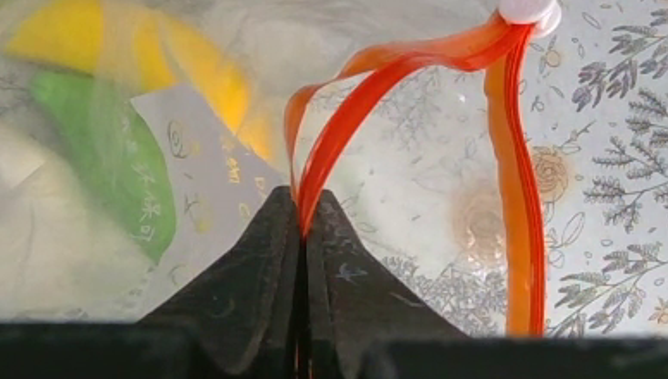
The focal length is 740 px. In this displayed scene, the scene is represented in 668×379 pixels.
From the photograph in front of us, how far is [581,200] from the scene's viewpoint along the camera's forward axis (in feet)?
1.298

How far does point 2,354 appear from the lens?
34 millimetres

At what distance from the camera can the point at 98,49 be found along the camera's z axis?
0.304 m

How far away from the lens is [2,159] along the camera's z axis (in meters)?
0.303

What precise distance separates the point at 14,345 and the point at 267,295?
0.189ft

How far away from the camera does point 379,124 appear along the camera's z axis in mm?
368

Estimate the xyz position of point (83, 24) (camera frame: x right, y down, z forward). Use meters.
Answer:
(-0.108, -0.071, 0.310)

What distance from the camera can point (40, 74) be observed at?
31.2 centimetres

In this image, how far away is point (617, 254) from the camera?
399 millimetres

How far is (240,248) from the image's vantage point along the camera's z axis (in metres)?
0.109

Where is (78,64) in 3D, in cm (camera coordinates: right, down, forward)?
(-10.9, -5.3, 30.6)

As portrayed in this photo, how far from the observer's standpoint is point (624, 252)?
0.400m

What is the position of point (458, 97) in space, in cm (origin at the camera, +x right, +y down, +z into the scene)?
(6.4, -4.8, 38.1)

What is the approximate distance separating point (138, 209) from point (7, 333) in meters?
0.271

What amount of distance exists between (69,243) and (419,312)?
0.241 m
